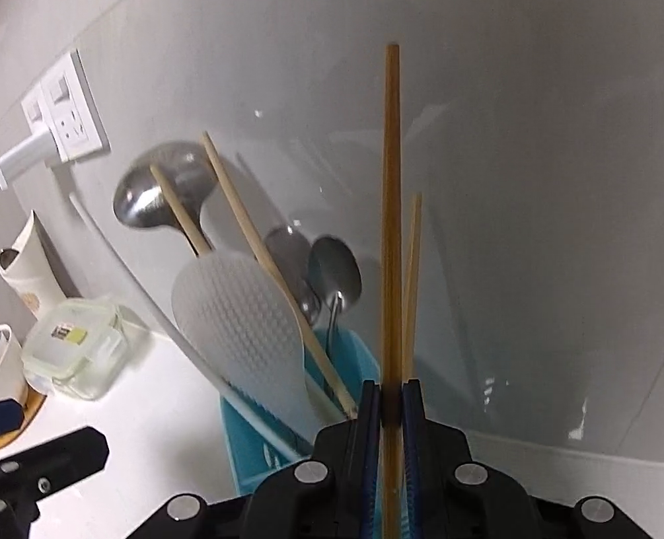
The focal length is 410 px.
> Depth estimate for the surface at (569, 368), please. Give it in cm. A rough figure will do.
19 cm
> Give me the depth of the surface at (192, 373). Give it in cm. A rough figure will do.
41 cm
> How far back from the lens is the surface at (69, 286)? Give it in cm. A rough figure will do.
61 cm
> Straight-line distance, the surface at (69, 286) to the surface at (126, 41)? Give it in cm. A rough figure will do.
54 cm
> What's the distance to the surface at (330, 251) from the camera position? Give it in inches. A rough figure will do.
8 in
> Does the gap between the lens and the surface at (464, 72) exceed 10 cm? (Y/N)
Y
